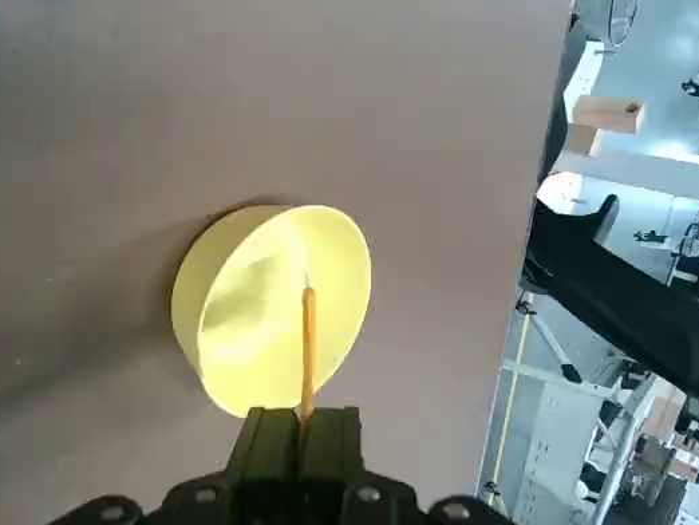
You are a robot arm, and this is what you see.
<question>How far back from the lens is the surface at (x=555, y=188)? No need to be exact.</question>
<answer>Roughly 209 centimeters.</answer>
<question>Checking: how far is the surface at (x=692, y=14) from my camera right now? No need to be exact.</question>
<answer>About 314 centimeters.</answer>
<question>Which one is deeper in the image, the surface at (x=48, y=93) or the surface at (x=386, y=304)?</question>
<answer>The farther one is the surface at (x=386, y=304).</answer>
